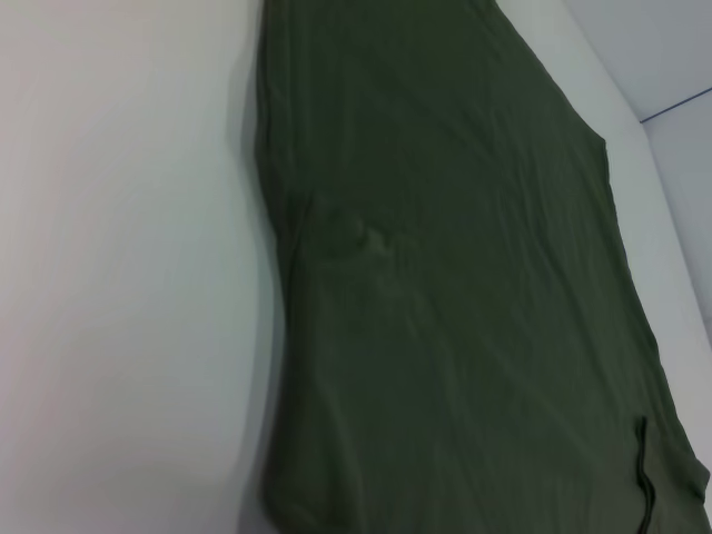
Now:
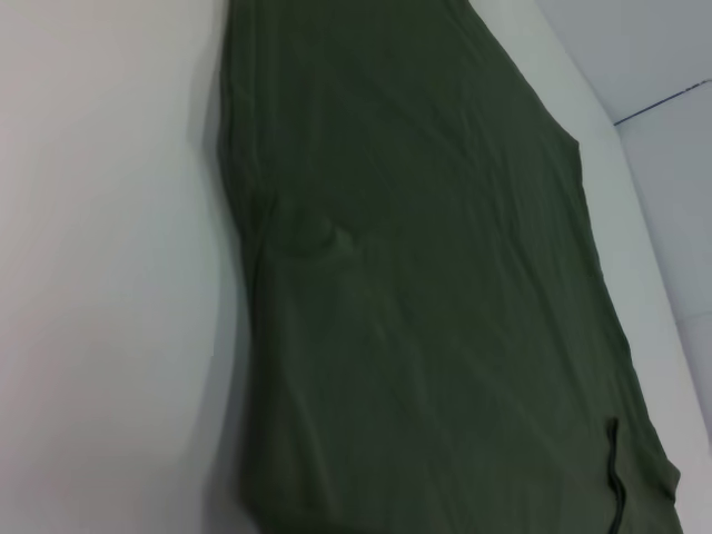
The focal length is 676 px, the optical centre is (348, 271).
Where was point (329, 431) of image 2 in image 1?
[365, 428]
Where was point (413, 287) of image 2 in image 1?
[443, 286]
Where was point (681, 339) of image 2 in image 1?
[709, 338]
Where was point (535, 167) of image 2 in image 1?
[562, 165]
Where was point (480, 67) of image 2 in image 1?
[506, 66]
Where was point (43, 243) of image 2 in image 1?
[94, 245]
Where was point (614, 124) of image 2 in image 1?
[641, 121]
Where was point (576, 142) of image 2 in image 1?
[603, 140]
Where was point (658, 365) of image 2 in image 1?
[685, 364]
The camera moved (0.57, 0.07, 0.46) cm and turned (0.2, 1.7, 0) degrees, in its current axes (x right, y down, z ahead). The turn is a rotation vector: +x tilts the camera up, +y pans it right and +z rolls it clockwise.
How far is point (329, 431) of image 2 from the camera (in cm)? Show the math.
In image 1: (365, 428)
Lens distortion: small
Corrected for the turn = (365, 428) rotated by (-0.2, -1.7, 0) degrees = (345, 430)
Shift in x = 345 - 329 = 16 px
Pixels from centre = 345 - 348 = -3 px
Depth = (focal length · move right - pixels from centre · move ahead) / shift = (676 · 0.57 - (-3) · 0.46) / 16 = (385.32 - (-1.38)) / 16 = 386.7 / 16 = 24.2 cm
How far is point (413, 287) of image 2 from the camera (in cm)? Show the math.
In image 1: (443, 286)
Lens distortion: small
Corrected for the turn = (443, 286) rotated by (-0.2, -1.7, 0) degrees = (423, 288)
Shift in x = 423 - 413 = 10 px
Pixels from centre = 423 - 348 = 75 px
Depth = (focal length · move right - pixels from centre · move ahead) / shift = (676 · 0.57 - 75 · 0.46) / 10 = (385.32 - 34.5) / 10 = 350.82 / 10 = 35.1 cm
